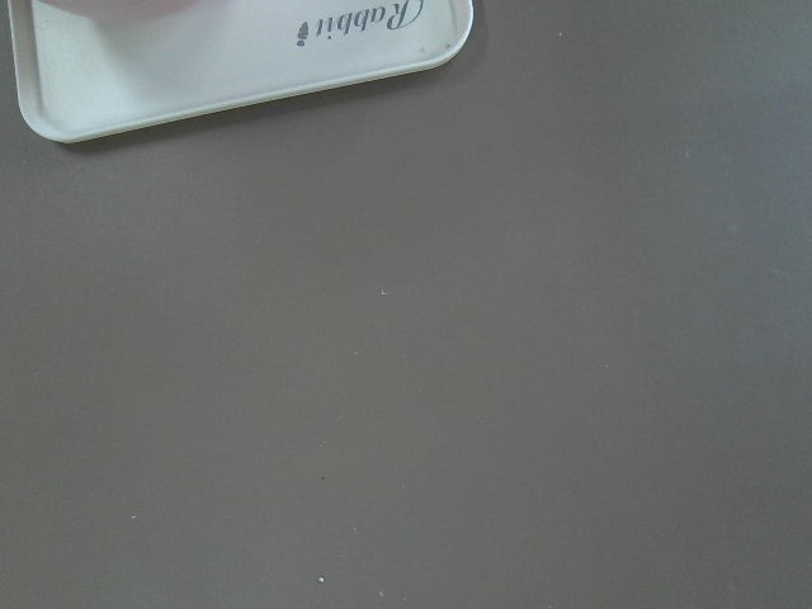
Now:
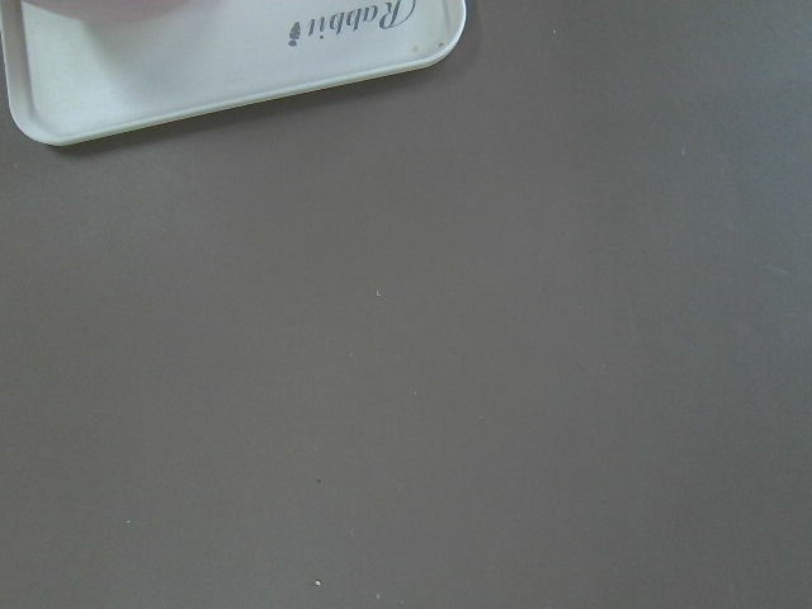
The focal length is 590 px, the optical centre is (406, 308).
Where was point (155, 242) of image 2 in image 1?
[162, 240]
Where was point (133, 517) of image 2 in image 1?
[137, 512]
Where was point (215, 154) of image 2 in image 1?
[222, 152]
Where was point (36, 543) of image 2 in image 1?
[40, 538]
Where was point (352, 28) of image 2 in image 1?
[359, 29]
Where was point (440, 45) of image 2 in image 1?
[448, 46]
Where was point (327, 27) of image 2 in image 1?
[335, 27]
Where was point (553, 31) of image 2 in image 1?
[559, 33]
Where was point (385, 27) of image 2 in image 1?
[392, 28]
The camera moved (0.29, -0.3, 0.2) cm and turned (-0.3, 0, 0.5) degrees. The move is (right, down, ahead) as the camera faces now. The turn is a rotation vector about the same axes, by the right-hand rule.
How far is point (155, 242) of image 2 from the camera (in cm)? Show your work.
Match in image 1: (162, 240)
Lens distortion: small
Corrected for the turn = (162, 240) rotated by (0.3, 0, -0.5) degrees = (161, 239)
Shift in x = 161 - 155 = 6 px, too small to triangulate
Depth by eye ≈ 38.7 cm
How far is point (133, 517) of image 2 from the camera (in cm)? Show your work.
Match in image 1: (137, 512)
Lens distortion: small
Corrected for the turn = (137, 512) rotated by (0.3, 0, -0.5) degrees = (139, 511)
Shift in x = 139 - 133 = 6 px, too small to triangulate
Depth by eye ≈ 37.1 cm
